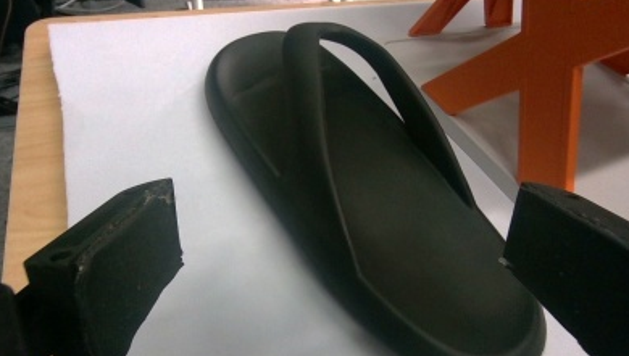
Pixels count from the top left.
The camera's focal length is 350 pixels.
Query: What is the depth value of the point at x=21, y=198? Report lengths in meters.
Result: 0.206 meters
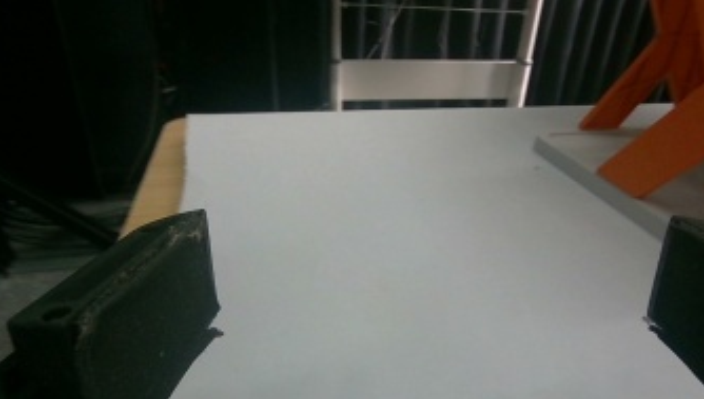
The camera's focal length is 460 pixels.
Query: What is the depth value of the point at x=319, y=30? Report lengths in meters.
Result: 1.447 meters
